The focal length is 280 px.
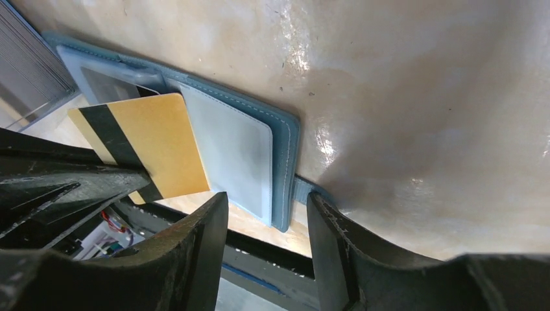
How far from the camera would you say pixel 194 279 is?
82 millimetres

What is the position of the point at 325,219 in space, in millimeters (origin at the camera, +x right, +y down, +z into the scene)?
(18, 23, 102)

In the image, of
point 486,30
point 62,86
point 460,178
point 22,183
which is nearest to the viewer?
point 486,30

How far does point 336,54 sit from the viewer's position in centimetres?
8.8

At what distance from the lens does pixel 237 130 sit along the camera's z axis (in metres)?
0.133

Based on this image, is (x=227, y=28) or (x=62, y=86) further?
(x=62, y=86)

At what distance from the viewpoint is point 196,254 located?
0.274ft

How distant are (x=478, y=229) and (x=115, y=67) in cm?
17.8

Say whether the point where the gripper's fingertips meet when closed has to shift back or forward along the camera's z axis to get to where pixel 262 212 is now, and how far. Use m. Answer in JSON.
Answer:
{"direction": "forward", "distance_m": 0.030}

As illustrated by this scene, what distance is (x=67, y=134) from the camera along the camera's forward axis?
316 millimetres

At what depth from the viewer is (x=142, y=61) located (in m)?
0.136

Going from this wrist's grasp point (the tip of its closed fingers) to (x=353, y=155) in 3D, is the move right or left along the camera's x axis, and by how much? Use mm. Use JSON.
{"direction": "right", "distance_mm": 36}

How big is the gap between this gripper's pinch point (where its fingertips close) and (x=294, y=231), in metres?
0.056

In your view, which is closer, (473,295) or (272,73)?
(473,295)

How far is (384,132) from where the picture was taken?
99 mm

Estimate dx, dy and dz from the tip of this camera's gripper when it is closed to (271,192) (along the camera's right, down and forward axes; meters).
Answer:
(0.002, -0.001, 0.006)

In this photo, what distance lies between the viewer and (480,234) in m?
0.110

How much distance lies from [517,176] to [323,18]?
0.253 ft

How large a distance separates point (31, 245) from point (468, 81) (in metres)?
0.221

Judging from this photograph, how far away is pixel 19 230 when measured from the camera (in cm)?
15.5

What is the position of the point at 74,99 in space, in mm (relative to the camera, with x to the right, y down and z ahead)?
(-149, -43, 207)

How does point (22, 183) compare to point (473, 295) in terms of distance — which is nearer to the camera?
point (473, 295)

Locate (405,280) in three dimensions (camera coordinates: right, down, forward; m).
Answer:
(0.021, 0.020, 0.045)

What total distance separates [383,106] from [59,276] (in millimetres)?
91

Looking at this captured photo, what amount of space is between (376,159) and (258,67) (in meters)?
0.058

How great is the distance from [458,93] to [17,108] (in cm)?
25.9

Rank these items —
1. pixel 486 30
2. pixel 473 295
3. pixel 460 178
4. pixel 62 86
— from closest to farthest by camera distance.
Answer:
pixel 473 295 < pixel 486 30 < pixel 460 178 < pixel 62 86
